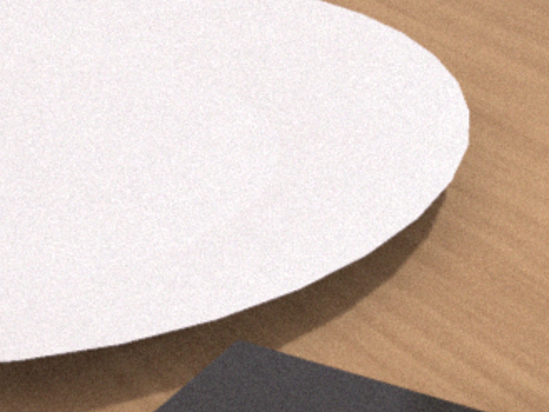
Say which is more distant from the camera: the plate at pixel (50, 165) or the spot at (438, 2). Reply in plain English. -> The spot at (438, 2) is the more distant one.
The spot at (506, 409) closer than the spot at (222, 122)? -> Yes
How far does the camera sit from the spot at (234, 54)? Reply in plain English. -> It's roughly 20.2 in from the lens.
